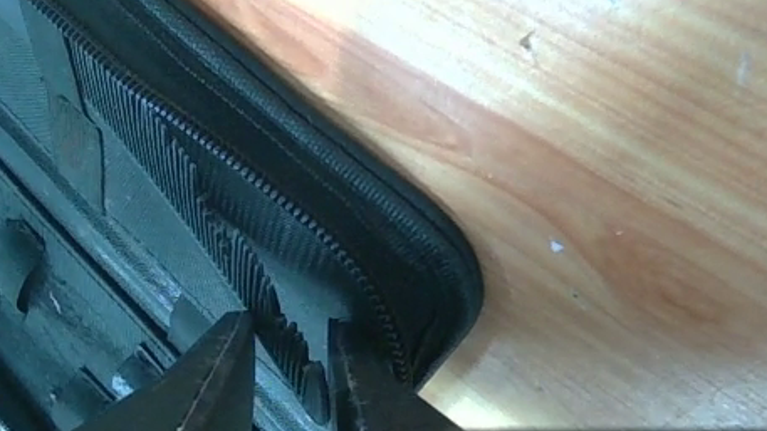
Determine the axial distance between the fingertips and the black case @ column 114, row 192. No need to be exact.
5 cm.
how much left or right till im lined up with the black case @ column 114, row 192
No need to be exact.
Left by 5 cm.
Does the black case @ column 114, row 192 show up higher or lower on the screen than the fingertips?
Higher.
